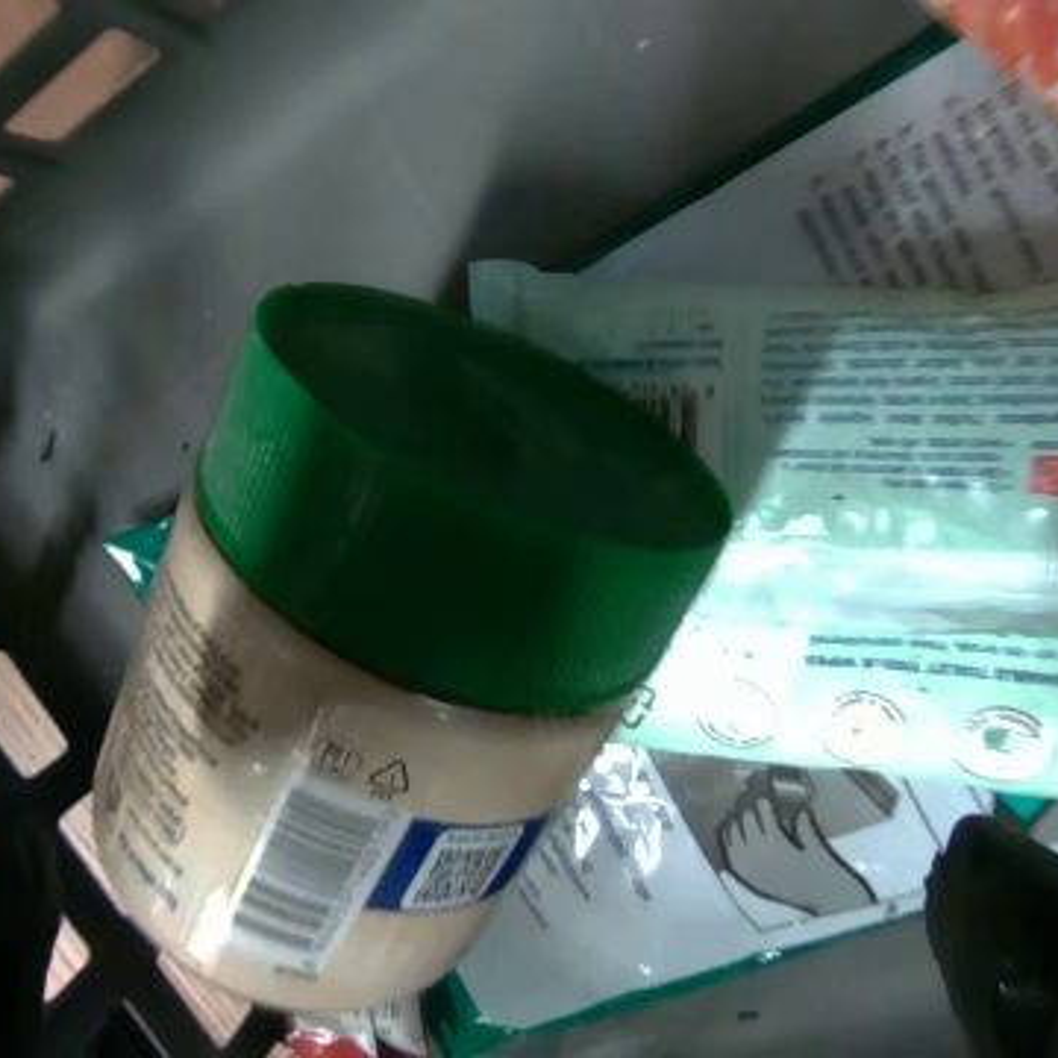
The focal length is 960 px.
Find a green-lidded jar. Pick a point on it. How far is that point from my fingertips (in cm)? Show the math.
Where the fingertips would meet: at (474, 867), depth ≈ 9.5 cm
Green-lidded jar: at (451, 533), depth ≈ 9.3 cm
Ahead = object depth - fingertip depth = 9.3 - 9.5 = -0.2 cm
Right of the fingertips ≈ -0.2 cm
Down from the fingertips ≈ -3.3 cm
Straight-line distance = √(ahead² + right² + down²) = √((-0.2)² + (-0.2)² + (-3.3)²) = 3.3 cm
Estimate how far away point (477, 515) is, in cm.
9.2
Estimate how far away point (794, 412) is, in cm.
13.7
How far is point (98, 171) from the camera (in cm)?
17.2
